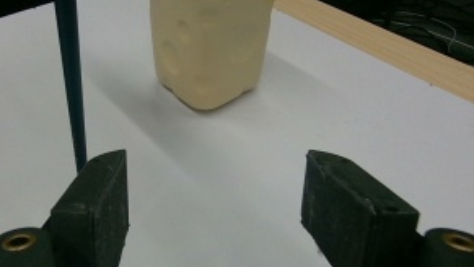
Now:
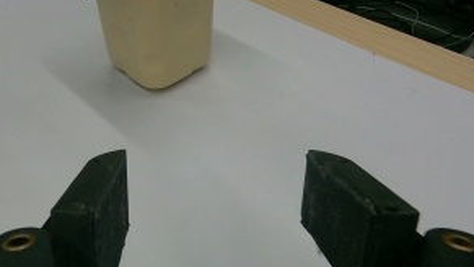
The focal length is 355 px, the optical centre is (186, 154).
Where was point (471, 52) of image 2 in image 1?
out of view
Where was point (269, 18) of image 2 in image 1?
[318, 40]
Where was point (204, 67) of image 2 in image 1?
[253, 89]
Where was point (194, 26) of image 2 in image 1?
[249, 49]
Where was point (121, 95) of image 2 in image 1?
[166, 113]
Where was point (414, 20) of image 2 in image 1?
[451, 39]
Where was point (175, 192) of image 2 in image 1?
[223, 223]
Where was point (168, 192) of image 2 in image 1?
[216, 222]
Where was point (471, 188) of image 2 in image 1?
out of view
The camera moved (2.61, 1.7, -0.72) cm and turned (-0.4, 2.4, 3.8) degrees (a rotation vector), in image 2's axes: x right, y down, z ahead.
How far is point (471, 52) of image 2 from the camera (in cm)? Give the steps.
In image 1: out of view, so can't triangulate
Depth by eye: about 133.6 cm
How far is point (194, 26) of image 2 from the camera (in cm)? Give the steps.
In image 1: (249, 49)
Lens distortion: small
With the camera's turn undone = (249, 49) rotated by (0.4, -2.4, -3.8) degrees = (227, 44)
Disparity in x = 227 - 194 = 33 px
Pixels from centre = 227 - 186 = 41 px
Depth = (focal length * move right - pixels from centre * move ahead) / disparity = (355 * 2.61 - 41 * (-0.72)) / 33 = (926.55 - (-29.52)) / 33 = 956.07 / 33 = 29.0 cm
